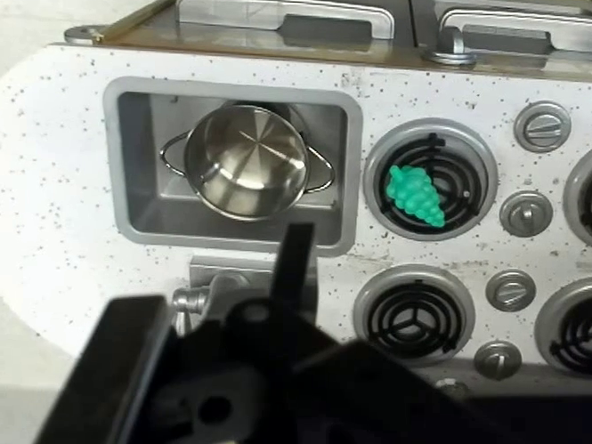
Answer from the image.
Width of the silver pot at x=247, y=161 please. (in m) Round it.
0.13
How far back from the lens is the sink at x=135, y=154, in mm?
676
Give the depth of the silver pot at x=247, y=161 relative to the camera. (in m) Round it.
0.70
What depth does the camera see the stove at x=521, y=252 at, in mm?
674
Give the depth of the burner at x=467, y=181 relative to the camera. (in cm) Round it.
63
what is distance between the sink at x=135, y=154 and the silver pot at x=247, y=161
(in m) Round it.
0.11
